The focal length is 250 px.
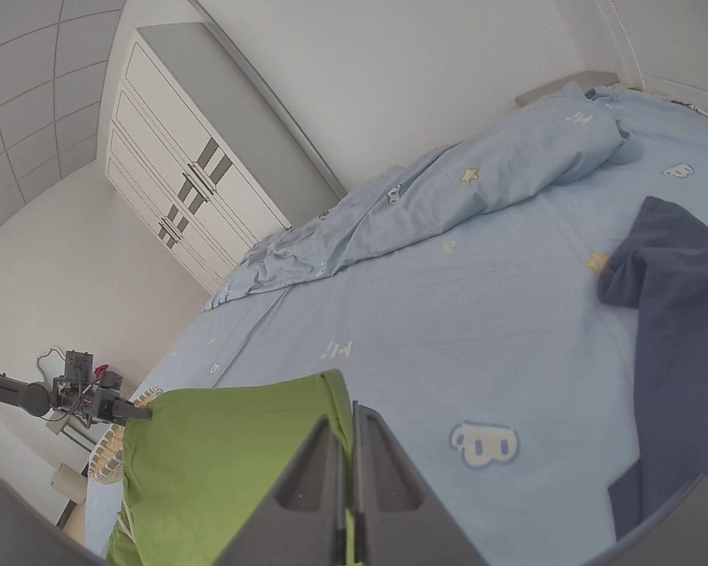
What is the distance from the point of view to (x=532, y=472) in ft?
0.411

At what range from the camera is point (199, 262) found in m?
1.993

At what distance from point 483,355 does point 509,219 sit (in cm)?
23.4

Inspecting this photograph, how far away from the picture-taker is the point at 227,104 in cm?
112.7

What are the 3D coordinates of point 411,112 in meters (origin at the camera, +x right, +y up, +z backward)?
(0.309, 0.893, -1.179)

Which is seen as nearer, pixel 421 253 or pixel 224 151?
pixel 421 253

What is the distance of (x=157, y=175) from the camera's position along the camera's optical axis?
142.3cm

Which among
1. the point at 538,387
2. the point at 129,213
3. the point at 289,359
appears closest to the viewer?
the point at 538,387

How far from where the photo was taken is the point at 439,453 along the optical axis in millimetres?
175

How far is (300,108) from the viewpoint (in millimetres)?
1350

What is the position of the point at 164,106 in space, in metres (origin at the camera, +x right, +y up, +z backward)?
(-1.046, 0.988, -1.016)

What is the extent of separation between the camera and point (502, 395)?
18.1 cm

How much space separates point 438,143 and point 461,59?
0.445 m

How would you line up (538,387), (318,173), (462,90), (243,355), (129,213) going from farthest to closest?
(129,213), (318,173), (462,90), (243,355), (538,387)

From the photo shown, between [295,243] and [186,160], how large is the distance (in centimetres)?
114.0

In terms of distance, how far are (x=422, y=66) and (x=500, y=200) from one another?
1.126 meters

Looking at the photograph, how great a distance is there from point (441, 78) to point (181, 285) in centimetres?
272.6

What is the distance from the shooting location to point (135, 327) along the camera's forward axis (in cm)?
214.2

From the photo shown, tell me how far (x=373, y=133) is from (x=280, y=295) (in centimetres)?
115.0

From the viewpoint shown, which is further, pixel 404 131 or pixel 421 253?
pixel 404 131

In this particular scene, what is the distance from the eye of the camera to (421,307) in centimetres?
32.3

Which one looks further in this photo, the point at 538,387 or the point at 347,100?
the point at 347,100

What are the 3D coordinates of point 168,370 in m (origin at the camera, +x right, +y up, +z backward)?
(-0.715, -0.340, -0.814)
